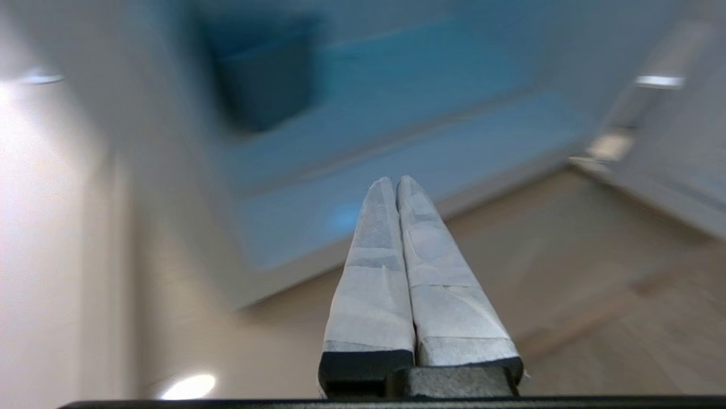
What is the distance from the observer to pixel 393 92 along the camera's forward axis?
0.376 m

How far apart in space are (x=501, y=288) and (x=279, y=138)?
0.773 ft

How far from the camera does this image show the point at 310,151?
0.333 meters

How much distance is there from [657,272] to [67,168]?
1.940 ft

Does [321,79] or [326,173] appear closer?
[326,173]

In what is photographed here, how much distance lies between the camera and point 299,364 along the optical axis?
27.5 centimetres

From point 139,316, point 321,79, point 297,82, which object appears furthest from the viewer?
point 321,79

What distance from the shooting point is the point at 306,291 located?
0.307 metres

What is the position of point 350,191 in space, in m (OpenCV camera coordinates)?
(-0.011, -0.015, 0.306)

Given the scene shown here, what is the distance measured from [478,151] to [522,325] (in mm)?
151

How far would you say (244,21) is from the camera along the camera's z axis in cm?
29.9

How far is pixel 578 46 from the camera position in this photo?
314 millimetres

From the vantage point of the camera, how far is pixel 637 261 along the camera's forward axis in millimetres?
327

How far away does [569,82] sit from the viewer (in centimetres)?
33.7

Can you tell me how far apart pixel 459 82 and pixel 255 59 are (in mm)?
208

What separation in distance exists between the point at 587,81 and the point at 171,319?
0.404 meters

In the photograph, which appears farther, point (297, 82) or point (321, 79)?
point (321, 79)

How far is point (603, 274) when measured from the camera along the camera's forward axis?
1.049ft

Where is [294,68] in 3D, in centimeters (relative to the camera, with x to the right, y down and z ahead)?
(-5.9, -12.1, 31.5)

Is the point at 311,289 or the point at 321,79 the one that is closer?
the point at 311,289

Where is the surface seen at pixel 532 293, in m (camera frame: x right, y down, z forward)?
(0.142, 0.070, 0.309)

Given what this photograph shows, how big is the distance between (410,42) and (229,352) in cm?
36.3

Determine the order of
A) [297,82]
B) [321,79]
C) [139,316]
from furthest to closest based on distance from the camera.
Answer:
1. [321,79]
2. [297,82]
3. [139,316]
